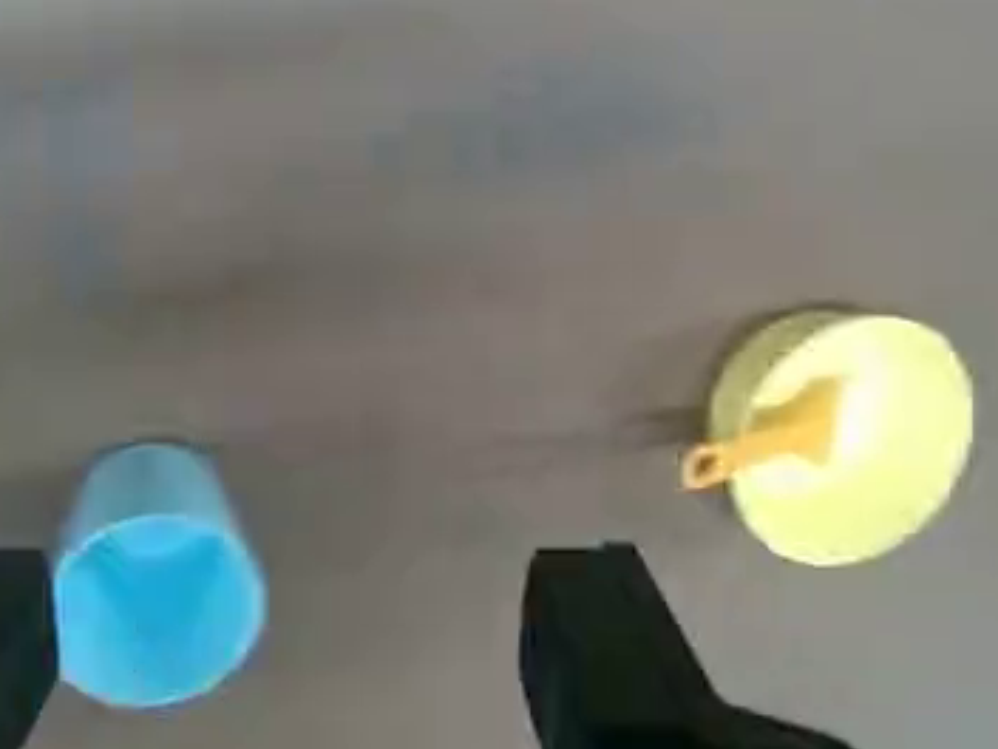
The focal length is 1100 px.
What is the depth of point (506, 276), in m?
0.473
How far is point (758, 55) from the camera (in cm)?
47.4
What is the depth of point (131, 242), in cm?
43.5
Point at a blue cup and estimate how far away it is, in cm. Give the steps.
Pixel: (154, 568)
Endpoints: (160, 444), (160, 705)
Apparent span = 705 - 444 = 261 px
Real span: about 9.8 cm
Distance = focal length * real span / apparent span = 1100 * 9.8 / 261 = 41.3 cm
